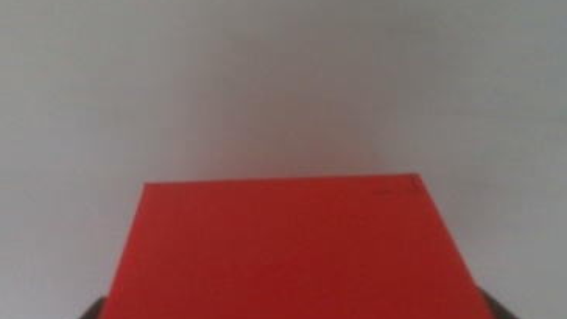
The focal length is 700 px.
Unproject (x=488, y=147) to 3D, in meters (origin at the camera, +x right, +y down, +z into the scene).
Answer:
(0.043, -0.003, 0.148)

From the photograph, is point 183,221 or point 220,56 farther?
point 220,56

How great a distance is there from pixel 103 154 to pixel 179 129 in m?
0.016

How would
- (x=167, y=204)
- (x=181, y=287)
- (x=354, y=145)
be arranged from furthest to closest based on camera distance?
(x=354, y=145) > (x=167, y=204) > (x=181, y=287)

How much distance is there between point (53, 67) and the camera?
0.131 metres

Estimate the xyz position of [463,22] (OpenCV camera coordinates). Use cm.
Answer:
(3.5, -2.6, 13.7)

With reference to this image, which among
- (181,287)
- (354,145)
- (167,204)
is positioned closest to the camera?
(181,287)

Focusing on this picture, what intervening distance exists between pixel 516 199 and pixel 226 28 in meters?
0.073

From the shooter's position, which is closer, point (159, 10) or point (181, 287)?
point (181, 287)

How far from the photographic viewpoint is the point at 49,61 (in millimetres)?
131

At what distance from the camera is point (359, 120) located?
14.2cm

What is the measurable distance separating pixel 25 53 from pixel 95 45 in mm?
13

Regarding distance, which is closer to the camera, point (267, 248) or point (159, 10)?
point (267, 248)

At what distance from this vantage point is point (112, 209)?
142mm

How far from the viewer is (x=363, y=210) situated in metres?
0.119

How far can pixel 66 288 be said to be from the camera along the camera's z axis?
147 millimetres

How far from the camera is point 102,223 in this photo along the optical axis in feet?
0.468

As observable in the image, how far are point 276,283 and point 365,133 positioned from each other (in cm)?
5.4

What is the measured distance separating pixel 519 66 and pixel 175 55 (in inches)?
2.68

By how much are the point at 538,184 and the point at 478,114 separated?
0.022 meters

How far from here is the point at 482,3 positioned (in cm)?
13.6

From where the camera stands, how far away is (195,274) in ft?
0.325

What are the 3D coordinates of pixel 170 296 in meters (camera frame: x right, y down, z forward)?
(-0.015, 0.019, 0.095)
